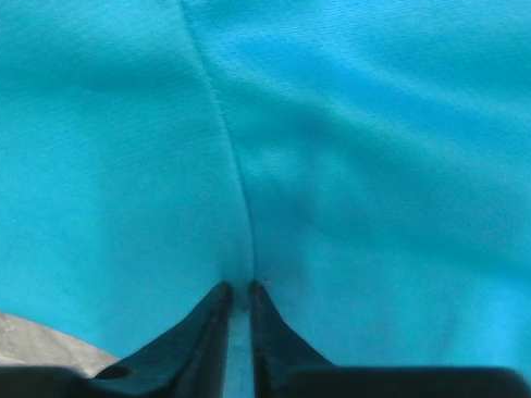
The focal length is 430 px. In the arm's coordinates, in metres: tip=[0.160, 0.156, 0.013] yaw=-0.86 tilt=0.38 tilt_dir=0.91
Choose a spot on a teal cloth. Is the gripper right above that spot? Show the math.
Teal cloth: pixel (118, 148)
Spot straight below the gripper: (238, 290)
Error right in the picture ≈ -0.036 m
Error up in the picture ≈ 0.051 m
Picture right, in the arm's axes = (cos(yaw), sin(yaw)) = (cos(-0.86), sin(-0.86)) = (0.652, -0.758)
Picture up, in the arm's axes = (-sin(yaw), cos(yaw)) = (0.758, 0.652)
Move = error right × picture right + error up × picture up = -0.036 × (0.652, -0.758) + 0.051 × (0.758, 0.652) = (0.015, 0.061) m
Target = tip + move = (0.160, 0.156) + (0.015, 0.061) = (0.175, 0.217) m
Distance to move = √(0.015² + 0.061²) = 0.063 m
Lined up (within 0.02 m)? 0.063 ≥ 0.02, so no
